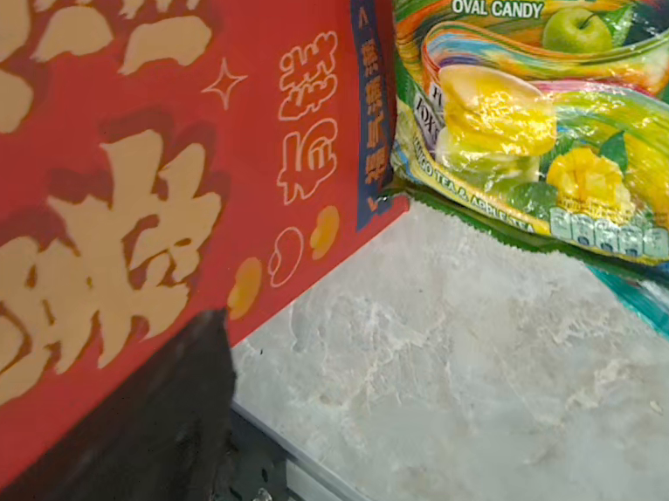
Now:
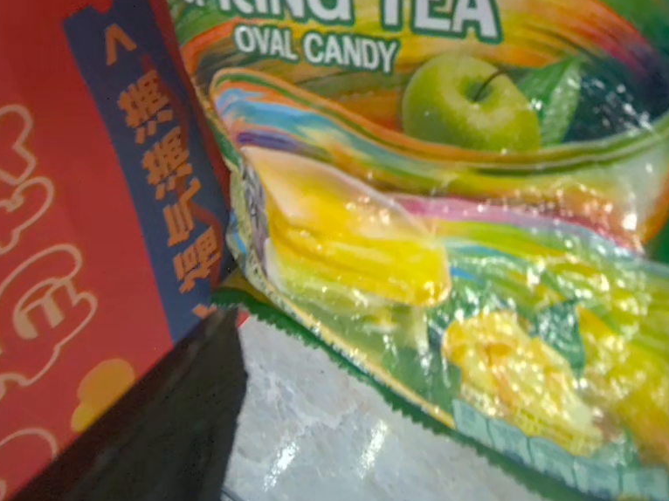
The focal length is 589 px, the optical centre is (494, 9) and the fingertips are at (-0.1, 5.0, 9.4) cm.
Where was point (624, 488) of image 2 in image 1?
[645, 244]
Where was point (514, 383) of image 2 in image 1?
[589, 187]
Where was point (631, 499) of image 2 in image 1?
[648, 257]
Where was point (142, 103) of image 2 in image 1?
[368, 55]
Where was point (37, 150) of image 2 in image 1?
[336, 59]
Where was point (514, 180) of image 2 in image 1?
[596, 66]
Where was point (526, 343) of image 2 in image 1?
[596, 161]
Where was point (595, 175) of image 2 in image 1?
[635, 60]
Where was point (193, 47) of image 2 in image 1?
[420, 14]
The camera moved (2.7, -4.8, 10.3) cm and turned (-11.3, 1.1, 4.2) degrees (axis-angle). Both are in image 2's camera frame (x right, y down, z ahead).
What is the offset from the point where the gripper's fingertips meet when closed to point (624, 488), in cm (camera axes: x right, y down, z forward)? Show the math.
Same point in image 1: (645, 244)
Lens distortion: small
Corrected for the turn = (645, 244) rotated by (11.3, -1.1, -4.2) degrees = (637, 107)
Disparity in y = 107 - 488 = -381 px
Pixels from centre = 107 - 9 = 98 px
Depth = (focal length * move down - pixels from centre * move ahead) / disparity = (589 * (-4.8) - 98 * 10.3) / (-381) = (-2827.2 - 1009.4) / (-381) = -3836.6 / (-381) = 10.1 cm
Right of the camera: about 2.3 cm
Down from the camera: about 7.7 cm
Offset = (right, down, depth) - fingertips = (2.3, 7.7, 10.1) - (-0.1, 5.0, 9.4) = (2.4, 2.7, 0.7) cm
Between the fingers? no
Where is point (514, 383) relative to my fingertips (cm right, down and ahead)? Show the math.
Same point in image 1: (589, 187)
Lens distortion: small
Corrected for the turn = (589, 187) rotated by (11.3, -1.1, -4.2) degrees = (582, 59)
Disparity in y = 59 - 383 = -324 px
Pixels from centre = 59 - 9 = 50 px
Depth = (focal length * move down - pixels from centre * move ahead) / disparity = (589 * (-4.8) - 50 * 10.3) / (-324) = (-2827.2 - 515) / (-324) = -3342.2 / (-324) = 10.3 cm
Right of the camera: about 0.4 cm
Down from the camera: about 6.1 cm
Offset = (right, down, depth) - fingertips = (0.4, 6.1, 10.3) - (-0.1, 5.0, 9.4) = (0.5, 1.1, 0.9) cm
Between the fingers? maybe
